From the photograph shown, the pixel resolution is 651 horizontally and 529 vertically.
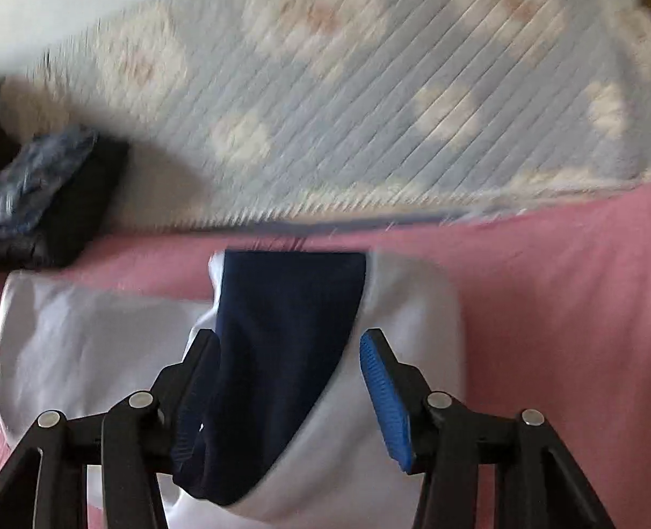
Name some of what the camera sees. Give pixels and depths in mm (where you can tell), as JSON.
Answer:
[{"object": "pink bed", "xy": [586, 292]}, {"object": "white garment", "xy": [76, 346], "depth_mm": 217}]

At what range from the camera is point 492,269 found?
12.55 inches

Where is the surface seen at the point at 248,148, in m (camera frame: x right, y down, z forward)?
(-0.104, -0.160, 0.431)

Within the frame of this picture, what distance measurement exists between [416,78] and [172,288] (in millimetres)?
395

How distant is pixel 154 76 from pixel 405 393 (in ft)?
1.737

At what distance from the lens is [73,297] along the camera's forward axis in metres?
0.246

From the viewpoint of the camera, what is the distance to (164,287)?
0.342m

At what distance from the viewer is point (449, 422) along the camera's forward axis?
2.84 inches

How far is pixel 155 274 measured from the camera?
14.15 inches

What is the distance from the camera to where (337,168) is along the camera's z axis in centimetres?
41.9

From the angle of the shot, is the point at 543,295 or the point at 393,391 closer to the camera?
the point at 393,391

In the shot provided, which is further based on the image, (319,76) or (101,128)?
(101,128)

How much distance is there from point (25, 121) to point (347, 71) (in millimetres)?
665

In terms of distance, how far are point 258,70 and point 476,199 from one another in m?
0.337

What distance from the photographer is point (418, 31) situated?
34.3 cm

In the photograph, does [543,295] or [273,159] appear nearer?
[543,295]

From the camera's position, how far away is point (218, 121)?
0.425m

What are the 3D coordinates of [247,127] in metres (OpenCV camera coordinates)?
(-0.104, -0.189, 0.423)
